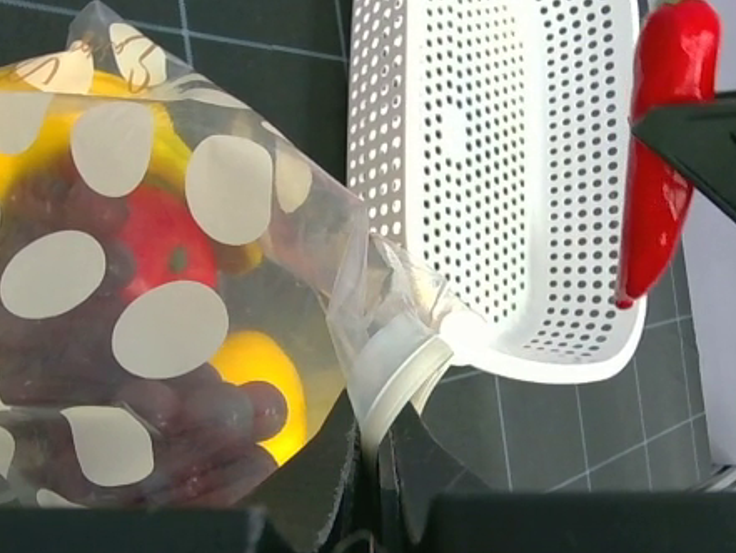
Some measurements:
<question>ok so pixel x=179, y=428 and pixel x=419, y=460, which one is further away from the camera in this shot</question>
<answer>pixel x=179, y=428</answer>
<question>Depth estimate for pixel x=259, y=415, please.</question>
<answer>The camera is 7.3 inches from pixel x=259, y=415.</answer>
<question>Depth ordering question: pixel x=501, y=319 in front of pixel x=107, y=455 relative to the camera?</question>
<answer>no</answer>
<question>How far is pixel x=259, y=415 away from pixel x=336, y=508?</question>
<answer>I get 4.4 inches.</answer>
<question>Pixel x=376, y=385 is how far from the camera?</question>
<answer>Approximately 4.8 inches.</answer>
<question>From the camera, how far is pixel x=336, y=508?</question>
<answer>Estimated at 3.1 inches.</answer>
